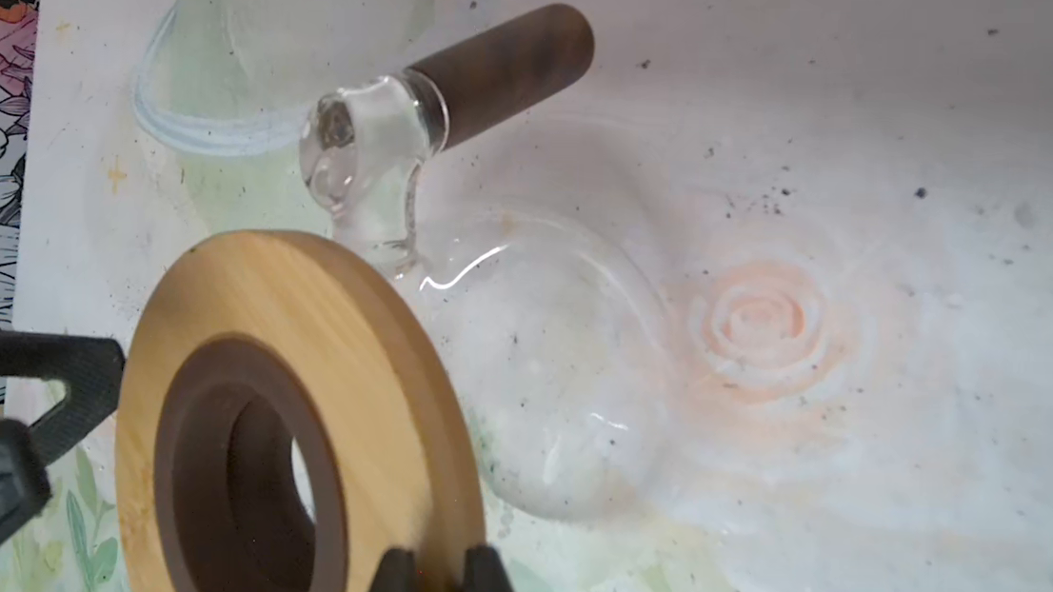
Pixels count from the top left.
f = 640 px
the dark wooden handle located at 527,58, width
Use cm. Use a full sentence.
Edge to edge, the dark wooden handle located at 527,58 spans 2.1 cm.
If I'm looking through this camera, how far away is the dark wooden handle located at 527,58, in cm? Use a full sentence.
Along the camera's viewing axis, the dark wooden handle located at 527,58 is 16.2 cm out.
